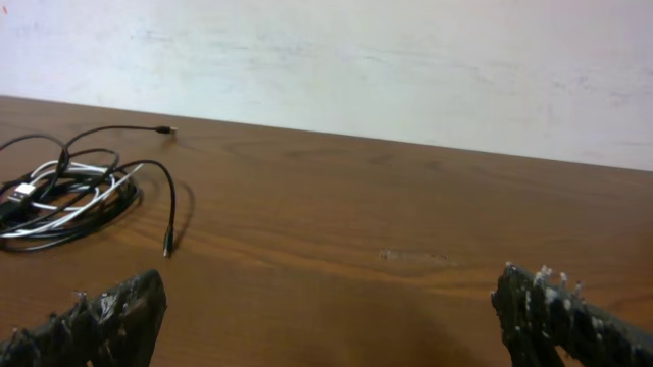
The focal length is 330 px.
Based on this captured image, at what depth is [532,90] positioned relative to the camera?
21.29 inches

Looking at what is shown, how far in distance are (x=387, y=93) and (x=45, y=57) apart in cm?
66.0

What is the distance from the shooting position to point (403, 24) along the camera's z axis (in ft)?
1.710

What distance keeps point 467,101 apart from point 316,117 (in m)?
0.265

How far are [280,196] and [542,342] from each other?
37.7 cm

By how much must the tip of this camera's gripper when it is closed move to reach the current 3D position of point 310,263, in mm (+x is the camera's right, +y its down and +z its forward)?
(-13, 49, 245)

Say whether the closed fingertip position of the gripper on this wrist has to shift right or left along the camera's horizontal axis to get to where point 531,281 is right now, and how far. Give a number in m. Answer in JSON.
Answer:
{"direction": "right", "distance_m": 0.051}

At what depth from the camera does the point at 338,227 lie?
39.1 centimetres

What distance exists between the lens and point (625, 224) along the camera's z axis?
433mm

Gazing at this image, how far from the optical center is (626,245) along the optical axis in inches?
15.63

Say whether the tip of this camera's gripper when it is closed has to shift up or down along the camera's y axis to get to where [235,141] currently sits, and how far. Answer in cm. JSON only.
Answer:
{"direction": "up", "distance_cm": 10.6}

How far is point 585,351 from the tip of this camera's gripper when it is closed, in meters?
0.060

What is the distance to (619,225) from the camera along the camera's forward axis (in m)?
0.430

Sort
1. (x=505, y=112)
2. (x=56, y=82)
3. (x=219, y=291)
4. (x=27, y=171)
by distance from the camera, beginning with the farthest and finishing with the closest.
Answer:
(x=56, y=82)
(x=505, y=112)
(x=27, y=171)
(x=219, y=291)

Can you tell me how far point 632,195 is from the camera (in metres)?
0.500

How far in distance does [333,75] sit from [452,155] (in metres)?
0.251

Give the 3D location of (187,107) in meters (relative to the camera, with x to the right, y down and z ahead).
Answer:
(-0.266, -0.145, 0.644)

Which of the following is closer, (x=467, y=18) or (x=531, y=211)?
(x=531, y=211)

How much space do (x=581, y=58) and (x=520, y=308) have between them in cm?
59.6

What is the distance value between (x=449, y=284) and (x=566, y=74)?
1.403ft

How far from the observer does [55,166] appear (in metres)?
0.424

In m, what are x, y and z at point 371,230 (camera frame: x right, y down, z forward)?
(0.057, 0.057, 0.390)

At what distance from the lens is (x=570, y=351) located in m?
0.068

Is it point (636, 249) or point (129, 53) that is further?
point (129, 53)

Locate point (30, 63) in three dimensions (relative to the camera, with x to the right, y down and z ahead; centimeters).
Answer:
(-58.0, -23.4, 64.9)

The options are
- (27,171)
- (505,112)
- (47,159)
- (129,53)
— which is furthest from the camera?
(129,53)
